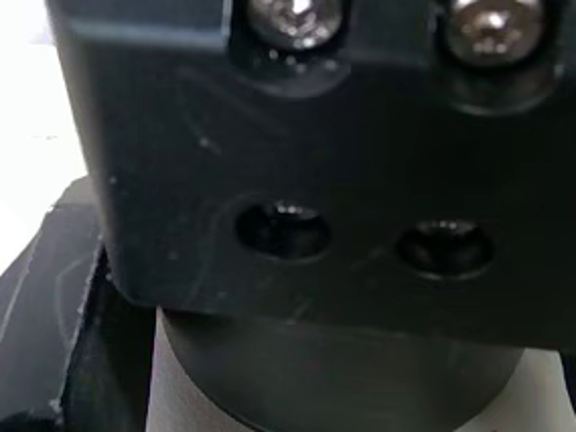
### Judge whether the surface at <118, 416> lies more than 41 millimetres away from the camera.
yes

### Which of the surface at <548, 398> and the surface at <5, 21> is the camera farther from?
surface at <548, 398>

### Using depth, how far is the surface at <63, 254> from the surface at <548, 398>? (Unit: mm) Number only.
60

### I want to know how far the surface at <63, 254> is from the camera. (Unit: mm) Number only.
70

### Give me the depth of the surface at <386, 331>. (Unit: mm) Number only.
64

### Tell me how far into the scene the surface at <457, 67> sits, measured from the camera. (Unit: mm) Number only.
51

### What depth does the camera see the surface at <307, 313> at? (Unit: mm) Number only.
63

